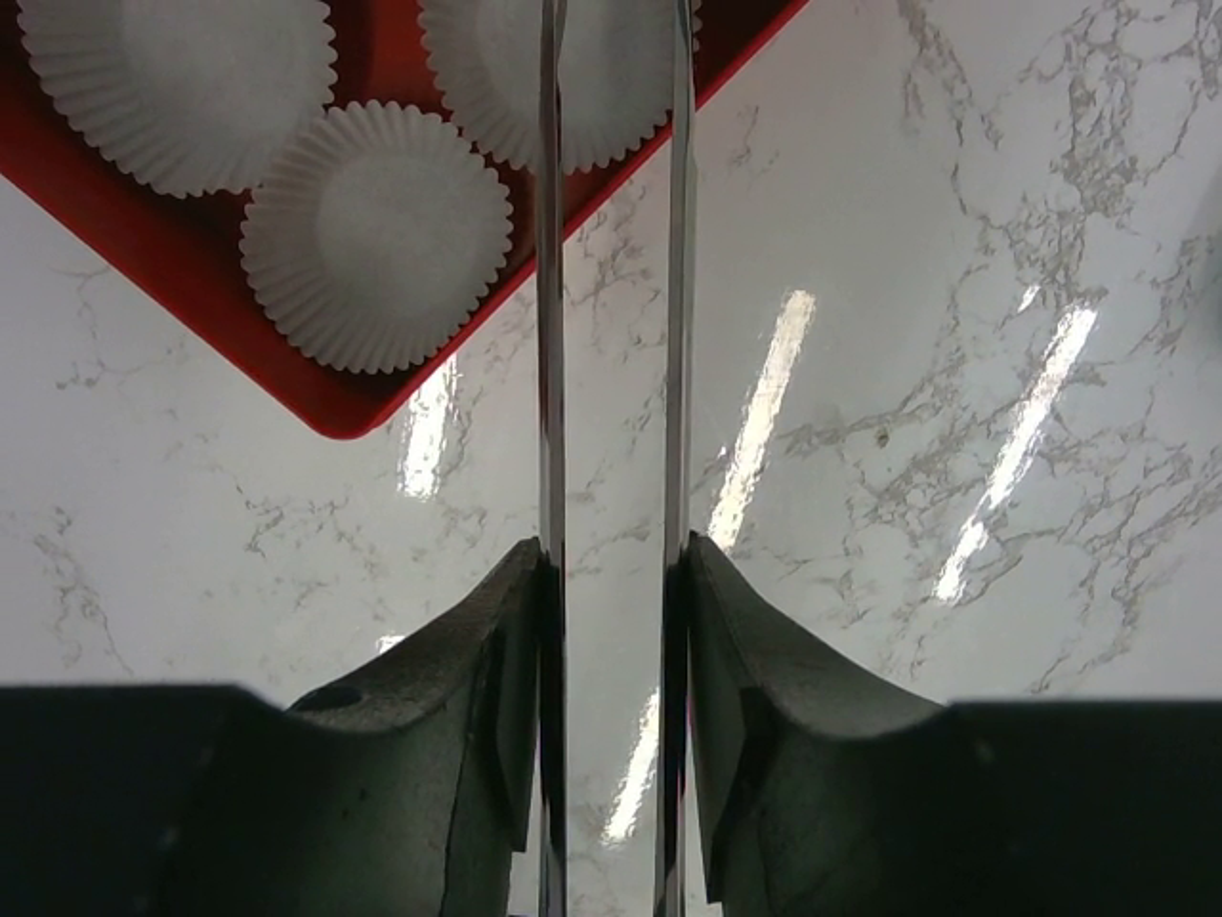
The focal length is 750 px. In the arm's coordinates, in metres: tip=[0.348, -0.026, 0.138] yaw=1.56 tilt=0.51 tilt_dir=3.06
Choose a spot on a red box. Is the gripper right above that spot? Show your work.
Red box: at (176, 247)
Going straight down, the gripper lands at: (603, 383)
Offset right in the image ≈ -0.121 m
Offset up in the image ≈ 0.053 m
Image right, in the arm's axes = (cos(yaw), sin(yaw)) = (cos(1.56), sin(1.56)) = (0.011, 1.000)
Image up, in the arm's axes = (-sin(yaw), cos(yaw)) = (-1.000, 0.011)
Move = offset right × image right + offset up × image up = -0.121 × (0.011, 1.000) + 0.053 × (-1.000, 0.011) = (-0.054, -0.120) m
Target = tip + move = (0.348, -0.026) + (-0.054, -0.120) = (0.294, -0.146) m
Distance to move = √((-0.054)² + (-0.120)²) = 0.132 m
Lined up (within 0.02 m)? 0.132 ≥ 0.02, so no
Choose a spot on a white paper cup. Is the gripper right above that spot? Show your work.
White paper cup: at (617, 52)
Going straight down, the gripper lands at: (603, 383)
Offset right in the image ≈ 0.005 m
Offset up in the image ≈ 0.103 m
Image right, in the arm's axes = (cos(yaw), sin(yaw)) = (cos(1.56), sin(1.56)) = (0.011, 1.000)
Image up, in the arm's axes = (-sin(yaw), cos(yaw)) = (-1.000, 0.011)
Move = offset right × image right + offset up × image up = 0.005 × (0.011, 1.000) + 0.103 × (-1.000, 0.011) = (-0.103, 0.006) m
Target = tip + move = (0.348, -0.026) + (-0.103, 0.006) = (0.245, -0.020) m
Distance to move = √((-0.103)² + 0.006²) = 0.103 m
Lined up (within 0.02 m)? 0.103 ≥ 0.02, so no
